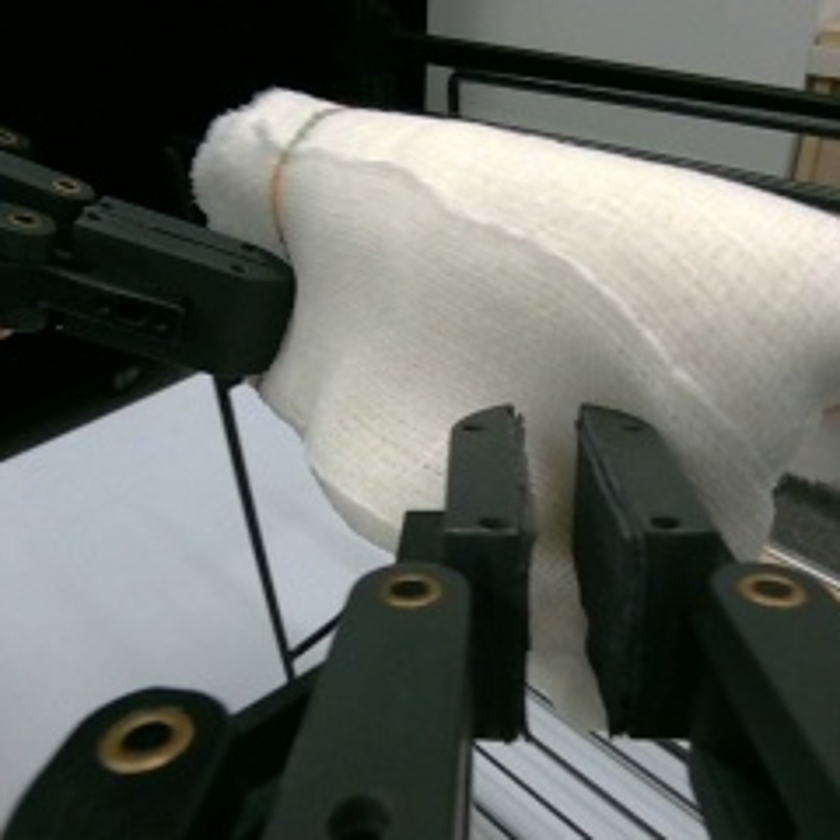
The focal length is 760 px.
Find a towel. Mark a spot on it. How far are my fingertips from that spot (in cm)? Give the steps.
Where the fingertips would meet: pixel (541, 463), depth: about 11.2 cm
Towel: pixel (540, 274), depth: about 11.7 cm
Ahead = object depth - fingertip depth = 11.7 - 11.2 = 0.5 cm
Right of the fingertips: about 0.0 cm
Down from the fingertips: about -2.9 cm
Distance = sqrt(ahead^2 + right^2 + down^2) = sqrt(0.5^2 + 0.0^2 + (-2.9)^2) = 2.9 cm
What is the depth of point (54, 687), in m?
0.36
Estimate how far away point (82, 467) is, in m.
0.50
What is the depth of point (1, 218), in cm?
12.7
